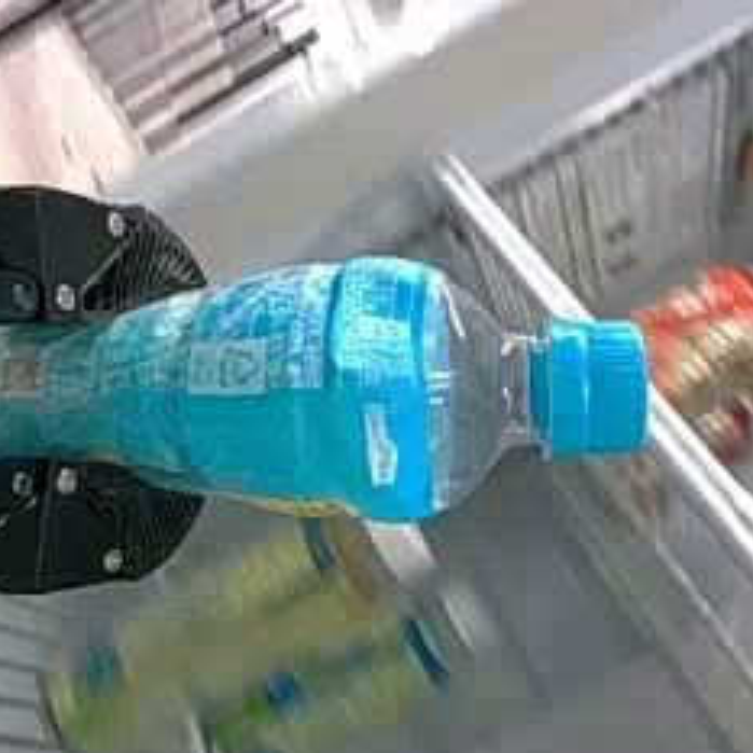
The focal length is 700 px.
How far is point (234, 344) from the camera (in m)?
0.115
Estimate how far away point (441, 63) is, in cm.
32.2
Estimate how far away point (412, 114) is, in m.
0.335
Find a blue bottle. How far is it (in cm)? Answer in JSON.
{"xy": [321, 389], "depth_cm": 10.5}
